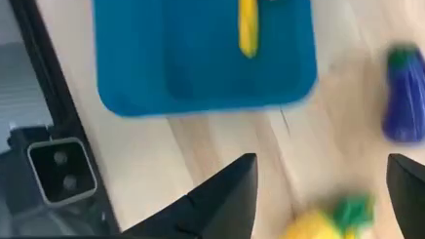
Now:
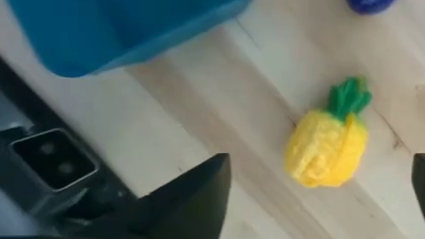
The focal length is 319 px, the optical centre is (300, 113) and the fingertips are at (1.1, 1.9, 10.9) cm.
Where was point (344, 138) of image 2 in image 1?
out of view
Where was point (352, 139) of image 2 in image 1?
out of view
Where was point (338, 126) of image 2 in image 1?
[337, 238]
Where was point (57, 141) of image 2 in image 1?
[71, 155]
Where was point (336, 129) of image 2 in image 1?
out of view
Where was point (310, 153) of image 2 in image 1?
out of view
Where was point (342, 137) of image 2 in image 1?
out of view
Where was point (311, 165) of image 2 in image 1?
out of view
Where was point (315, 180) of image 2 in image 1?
out of view
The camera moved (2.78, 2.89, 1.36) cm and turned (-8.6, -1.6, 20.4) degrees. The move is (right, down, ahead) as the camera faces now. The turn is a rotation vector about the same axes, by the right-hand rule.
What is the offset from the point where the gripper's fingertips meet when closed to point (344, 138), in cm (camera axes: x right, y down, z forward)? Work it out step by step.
Same point in image 1: out of view, so can't triangulate
Depth by eye ~ 20.1 cm
Right of the camera = (x - centre x) * depth / focal length = (344 - 300) * 20.1 / 319 = 2.8 cm
Down from the camera = (y - centre y) * depth / focal length = (138 - 113) * 20.1 / 319 = 1.6 cm
Offset = (right, down, depth) - fingertips = (2.8, 1.6, 20.1) - (1.1, 1.9, 10.9) = (1.7, -0.3, 9.2) cm
Would the fingertips close on that exact spot? no
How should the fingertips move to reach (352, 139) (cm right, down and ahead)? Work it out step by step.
Same point in image 1: out of view, so can't triangulate
Depth by eye ~ 20.2 cm
Right of the camera = (x - centre x) * depth / focal length = (352 - 300) * 20.2 / 319 = 3.3 cm
Down from the camera = (y - centre y) * depth / focal length = (139 - 113) * 20.2 / 319 = 1.6 cm
Offset = (right, down, depth) - fingertips = (3.3, 1.6, 20.2) - (1.1, 1.9, 10.9) = (2.2, -0.3, 9.3) cm
Would the fingertips close on that exact spot? no
